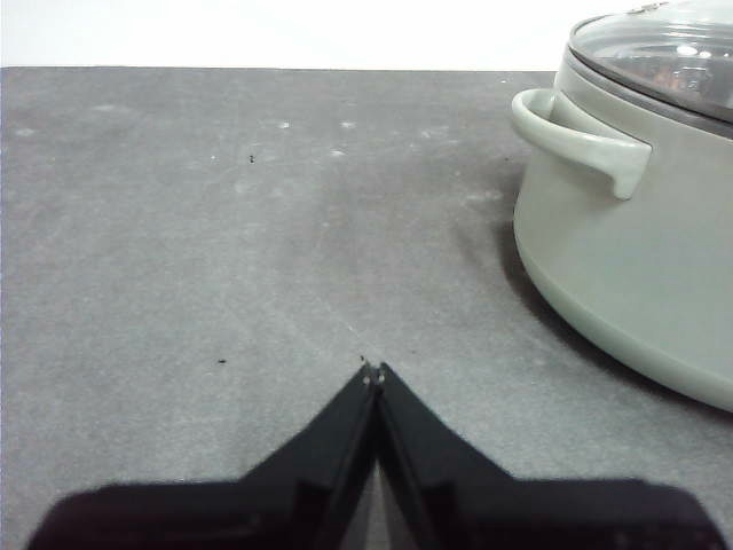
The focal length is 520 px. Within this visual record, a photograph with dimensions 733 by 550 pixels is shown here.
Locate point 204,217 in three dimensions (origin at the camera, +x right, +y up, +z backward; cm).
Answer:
(-12.6, 4.3, -38.3)

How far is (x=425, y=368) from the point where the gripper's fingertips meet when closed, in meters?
0.149

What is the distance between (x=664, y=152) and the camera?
208mm

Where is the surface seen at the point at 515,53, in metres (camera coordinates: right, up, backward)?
(0.196, 0.309, -0.726)

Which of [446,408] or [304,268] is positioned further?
[304,268]

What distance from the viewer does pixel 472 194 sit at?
1.424ft

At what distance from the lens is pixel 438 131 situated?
1.766 feet

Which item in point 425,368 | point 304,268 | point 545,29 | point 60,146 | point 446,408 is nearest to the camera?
point 446,408

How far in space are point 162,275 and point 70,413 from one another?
10.6cm

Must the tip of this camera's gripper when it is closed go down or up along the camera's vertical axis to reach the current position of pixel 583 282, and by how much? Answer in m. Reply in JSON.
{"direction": "up", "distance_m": 0.023}

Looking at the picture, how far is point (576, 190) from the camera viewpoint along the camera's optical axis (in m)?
0.251

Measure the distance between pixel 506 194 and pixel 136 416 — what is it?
323mm

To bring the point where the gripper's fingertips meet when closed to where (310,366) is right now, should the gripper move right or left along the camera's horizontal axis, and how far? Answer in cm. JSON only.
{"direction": "left", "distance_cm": 3.4}

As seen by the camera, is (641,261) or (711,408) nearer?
(641,261)

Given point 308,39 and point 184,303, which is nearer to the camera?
point 184,303

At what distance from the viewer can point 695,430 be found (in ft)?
0.831

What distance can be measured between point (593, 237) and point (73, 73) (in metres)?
0.639

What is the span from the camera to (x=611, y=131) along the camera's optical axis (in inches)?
8.82

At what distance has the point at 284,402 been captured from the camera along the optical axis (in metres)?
0.255

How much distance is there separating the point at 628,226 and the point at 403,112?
1.269 feet

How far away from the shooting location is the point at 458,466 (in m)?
0.082

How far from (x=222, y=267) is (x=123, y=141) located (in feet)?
0.750

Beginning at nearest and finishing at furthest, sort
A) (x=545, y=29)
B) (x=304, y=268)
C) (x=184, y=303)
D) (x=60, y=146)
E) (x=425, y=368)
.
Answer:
(x=425, y=368) → (x=184, y=303) → (x=304, y=268) → (x=60, y=146) → (x=545, y=29)

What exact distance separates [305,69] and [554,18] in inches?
13.54

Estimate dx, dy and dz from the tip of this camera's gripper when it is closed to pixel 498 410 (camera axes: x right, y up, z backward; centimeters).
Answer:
(6.1, -4.0, -12.5)

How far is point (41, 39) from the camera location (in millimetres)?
629

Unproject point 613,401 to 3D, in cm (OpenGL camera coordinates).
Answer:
(12.1, -6.4, -26.5)
